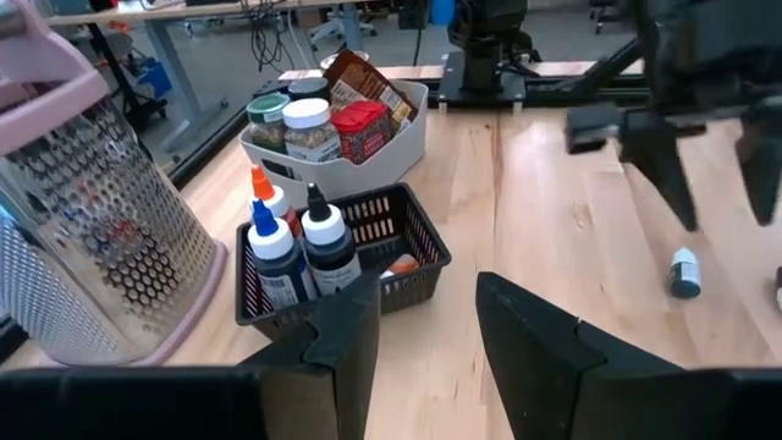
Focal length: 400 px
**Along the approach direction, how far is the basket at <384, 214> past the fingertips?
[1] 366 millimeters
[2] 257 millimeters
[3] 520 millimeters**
2

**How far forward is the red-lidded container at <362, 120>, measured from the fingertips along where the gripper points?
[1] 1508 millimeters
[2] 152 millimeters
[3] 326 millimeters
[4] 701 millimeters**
3

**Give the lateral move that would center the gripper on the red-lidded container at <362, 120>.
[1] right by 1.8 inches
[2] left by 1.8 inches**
2

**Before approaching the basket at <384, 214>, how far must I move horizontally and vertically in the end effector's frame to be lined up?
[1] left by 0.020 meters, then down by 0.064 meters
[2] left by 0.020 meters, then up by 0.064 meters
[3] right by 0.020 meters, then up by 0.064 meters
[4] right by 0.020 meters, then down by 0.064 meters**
1

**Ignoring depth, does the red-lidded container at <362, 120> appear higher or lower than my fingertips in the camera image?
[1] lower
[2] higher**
2

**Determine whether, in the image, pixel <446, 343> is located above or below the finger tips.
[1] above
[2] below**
2

